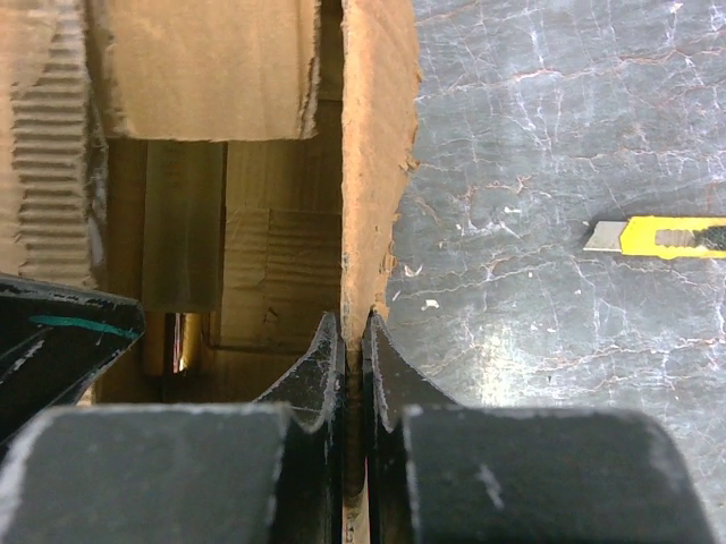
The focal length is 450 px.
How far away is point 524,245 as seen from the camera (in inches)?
10.80

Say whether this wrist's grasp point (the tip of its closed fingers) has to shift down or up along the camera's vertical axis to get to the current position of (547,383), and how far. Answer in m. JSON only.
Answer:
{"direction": "down", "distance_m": 0.051}

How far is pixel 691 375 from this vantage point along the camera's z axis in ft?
0.862

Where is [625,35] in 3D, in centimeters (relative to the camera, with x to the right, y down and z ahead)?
(15.9, -14.2, 26.3)

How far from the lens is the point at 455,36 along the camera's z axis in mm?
277

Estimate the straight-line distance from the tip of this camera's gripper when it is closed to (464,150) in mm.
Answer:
174

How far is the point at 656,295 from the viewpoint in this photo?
0.264 meters

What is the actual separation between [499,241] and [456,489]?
25.8 cm

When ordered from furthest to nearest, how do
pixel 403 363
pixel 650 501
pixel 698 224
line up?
pixel 698 224
pixel 403 363
pixel 650 501

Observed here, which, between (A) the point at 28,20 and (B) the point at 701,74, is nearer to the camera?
(A) the point at 28,20

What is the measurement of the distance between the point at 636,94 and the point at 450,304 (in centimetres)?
16.8

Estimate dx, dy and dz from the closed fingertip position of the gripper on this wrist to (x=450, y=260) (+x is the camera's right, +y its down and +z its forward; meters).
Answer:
(0.059, -0.026, 0.132)

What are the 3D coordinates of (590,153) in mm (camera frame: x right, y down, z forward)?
(140, -72, 268)

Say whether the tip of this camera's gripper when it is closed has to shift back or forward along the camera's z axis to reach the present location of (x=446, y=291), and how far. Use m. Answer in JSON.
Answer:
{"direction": "forward", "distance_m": 0.133}

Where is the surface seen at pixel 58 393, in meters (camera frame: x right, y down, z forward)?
(-0.082, 0.033, 0.118)

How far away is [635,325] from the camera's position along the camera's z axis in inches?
10.49

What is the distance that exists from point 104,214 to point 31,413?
0.061 meters

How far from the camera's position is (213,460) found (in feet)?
0.109

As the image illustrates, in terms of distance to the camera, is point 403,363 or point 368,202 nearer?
point 403,363

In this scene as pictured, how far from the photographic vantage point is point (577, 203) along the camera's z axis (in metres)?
0.269

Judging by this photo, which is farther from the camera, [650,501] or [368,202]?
[368,202]

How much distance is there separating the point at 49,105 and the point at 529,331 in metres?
0.259

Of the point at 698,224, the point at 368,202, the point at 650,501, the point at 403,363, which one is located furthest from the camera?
the point at 698,224

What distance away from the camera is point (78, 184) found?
0.131m

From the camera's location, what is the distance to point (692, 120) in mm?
259

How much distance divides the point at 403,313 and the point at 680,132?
0.648 feet

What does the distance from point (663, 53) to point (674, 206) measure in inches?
3.59
